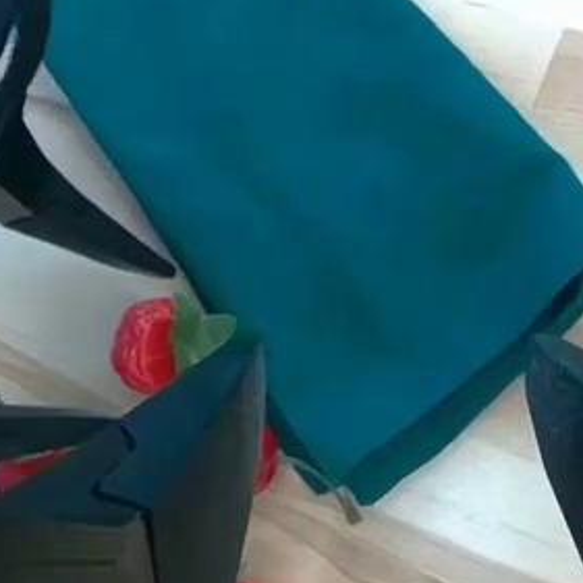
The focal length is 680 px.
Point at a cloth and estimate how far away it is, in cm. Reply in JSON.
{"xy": [335, 169], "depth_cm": 22.1}
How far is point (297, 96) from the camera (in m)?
0.230
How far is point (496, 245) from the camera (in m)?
0.200
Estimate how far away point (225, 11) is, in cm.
24.2
